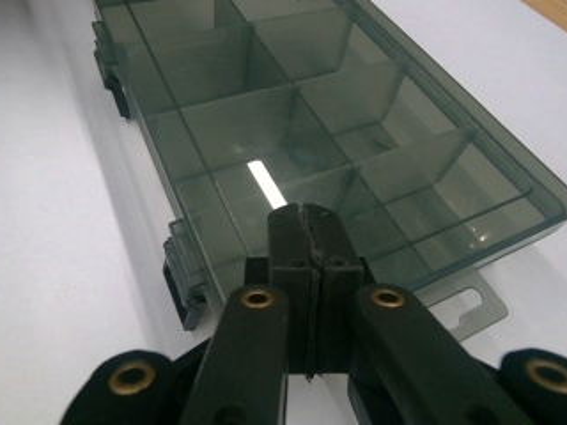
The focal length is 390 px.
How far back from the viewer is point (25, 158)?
7.05 inches

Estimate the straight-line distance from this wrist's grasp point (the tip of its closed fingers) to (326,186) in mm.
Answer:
40

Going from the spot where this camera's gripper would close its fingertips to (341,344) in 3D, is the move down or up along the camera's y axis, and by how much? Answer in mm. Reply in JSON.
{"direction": "down", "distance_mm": 21}

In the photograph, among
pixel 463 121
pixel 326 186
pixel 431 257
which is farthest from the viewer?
pixel 463 121

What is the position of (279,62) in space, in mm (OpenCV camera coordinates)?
(-2, -68, 175)

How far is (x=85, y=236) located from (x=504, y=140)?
0.586 feet

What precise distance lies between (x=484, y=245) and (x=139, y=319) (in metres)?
0.126

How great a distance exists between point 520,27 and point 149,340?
343 millimetres

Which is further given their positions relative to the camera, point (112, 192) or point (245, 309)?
point (112, 192)

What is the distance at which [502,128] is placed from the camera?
0.164m

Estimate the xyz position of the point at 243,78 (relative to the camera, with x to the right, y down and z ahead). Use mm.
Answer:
(-22, -73, 210)

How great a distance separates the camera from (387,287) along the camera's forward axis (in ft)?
0.246

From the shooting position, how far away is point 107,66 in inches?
6.86

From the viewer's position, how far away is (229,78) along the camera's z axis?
0.677ft

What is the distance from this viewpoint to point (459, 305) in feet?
0.544

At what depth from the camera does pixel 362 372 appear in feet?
0.235

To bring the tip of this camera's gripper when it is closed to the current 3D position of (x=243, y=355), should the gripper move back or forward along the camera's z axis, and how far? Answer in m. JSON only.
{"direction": "back", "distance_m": 0.055}

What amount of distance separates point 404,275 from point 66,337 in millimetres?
122

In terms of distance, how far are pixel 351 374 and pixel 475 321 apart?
0.068 meters

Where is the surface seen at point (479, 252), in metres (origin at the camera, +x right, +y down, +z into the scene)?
(0.064, 0.013, 0.128)

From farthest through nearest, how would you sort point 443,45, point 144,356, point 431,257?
point 443,45 → point 431,257 → point 144,356

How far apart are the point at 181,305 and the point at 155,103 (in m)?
0.077

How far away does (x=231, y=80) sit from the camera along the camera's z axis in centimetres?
20.8

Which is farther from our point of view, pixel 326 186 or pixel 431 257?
pixel 326 186

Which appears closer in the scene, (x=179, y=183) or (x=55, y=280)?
(x=179, y=183)

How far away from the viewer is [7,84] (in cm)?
20.5

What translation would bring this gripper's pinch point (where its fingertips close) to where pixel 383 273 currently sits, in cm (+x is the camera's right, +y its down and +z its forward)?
(2.5, 1.1, 0.1)
